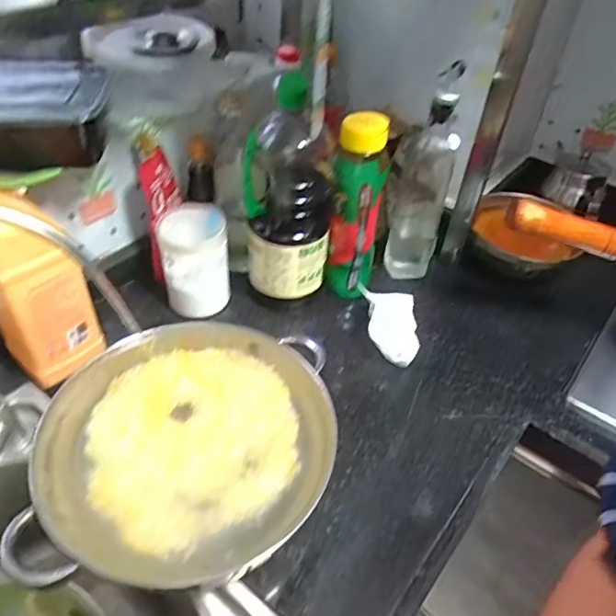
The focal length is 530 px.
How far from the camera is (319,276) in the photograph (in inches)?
27.85

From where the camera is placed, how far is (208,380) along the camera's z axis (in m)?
0.581

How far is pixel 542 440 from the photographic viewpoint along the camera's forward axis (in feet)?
1.995

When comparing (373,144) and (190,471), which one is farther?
(373,144)

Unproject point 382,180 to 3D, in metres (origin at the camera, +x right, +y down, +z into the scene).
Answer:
(0.091, -0.156, 0.652)

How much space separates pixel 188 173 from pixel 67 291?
0.827ft

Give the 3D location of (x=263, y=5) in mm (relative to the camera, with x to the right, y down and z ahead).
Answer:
(-69, -468, 820)

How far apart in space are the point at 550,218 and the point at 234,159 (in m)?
0.393

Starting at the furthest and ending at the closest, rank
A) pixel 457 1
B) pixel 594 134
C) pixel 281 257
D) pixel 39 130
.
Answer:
1. pixel 594 134
2. pixel 281 257
3. pixel 457 1
4. pixel 39 130

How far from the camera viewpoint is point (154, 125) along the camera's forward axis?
0.680 metres

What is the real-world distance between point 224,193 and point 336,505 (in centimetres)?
42.8

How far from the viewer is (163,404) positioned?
1.841ft

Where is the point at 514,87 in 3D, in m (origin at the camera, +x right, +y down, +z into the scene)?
(0.264, -0.282, 0.681)

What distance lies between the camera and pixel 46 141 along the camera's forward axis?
515mm

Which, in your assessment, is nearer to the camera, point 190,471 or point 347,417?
point 190,471

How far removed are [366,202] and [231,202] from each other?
19.8 cm

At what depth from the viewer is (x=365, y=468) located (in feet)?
1.843

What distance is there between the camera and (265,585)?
0.473 m

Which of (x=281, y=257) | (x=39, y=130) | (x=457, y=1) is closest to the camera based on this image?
(x=39, y=130)

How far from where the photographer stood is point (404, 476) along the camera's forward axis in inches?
22.04

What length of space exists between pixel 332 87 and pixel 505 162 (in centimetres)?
41.6

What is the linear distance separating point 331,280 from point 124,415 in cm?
33.4

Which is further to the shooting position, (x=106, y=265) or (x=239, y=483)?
(x=106, y=265)
